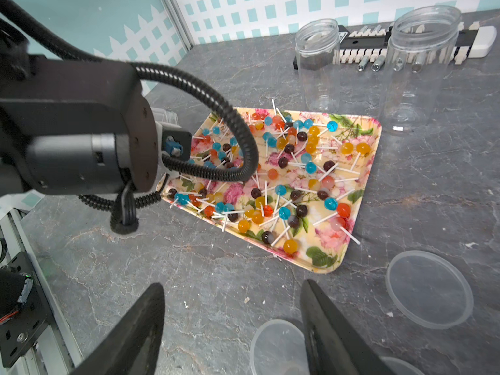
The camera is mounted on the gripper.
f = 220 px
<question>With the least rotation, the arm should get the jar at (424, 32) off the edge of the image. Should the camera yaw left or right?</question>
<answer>Left.</answer>
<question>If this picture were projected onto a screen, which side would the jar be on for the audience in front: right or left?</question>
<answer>Right.</answer>
